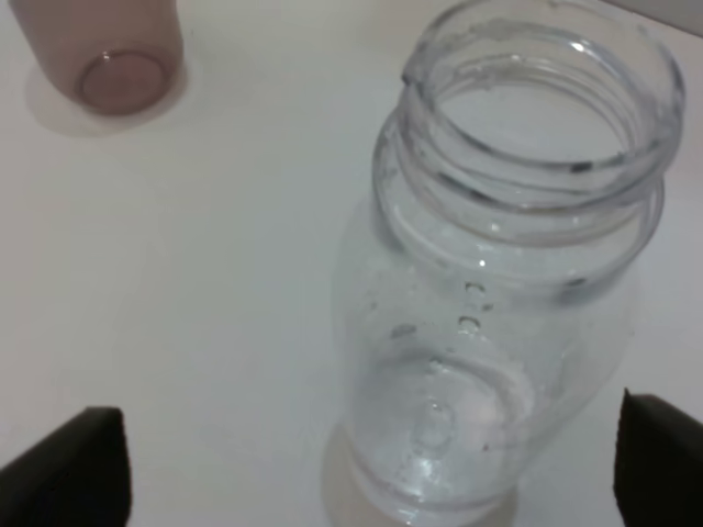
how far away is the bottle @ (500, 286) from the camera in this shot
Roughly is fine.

approx. 267 millimeters

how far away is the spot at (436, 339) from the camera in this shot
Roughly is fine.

approx. 251 millimeters

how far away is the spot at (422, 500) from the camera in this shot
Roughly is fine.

approx. 218 millimeters

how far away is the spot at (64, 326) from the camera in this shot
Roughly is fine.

approx. 253 millimeters

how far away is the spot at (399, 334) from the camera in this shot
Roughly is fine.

approx. 252 millimeters

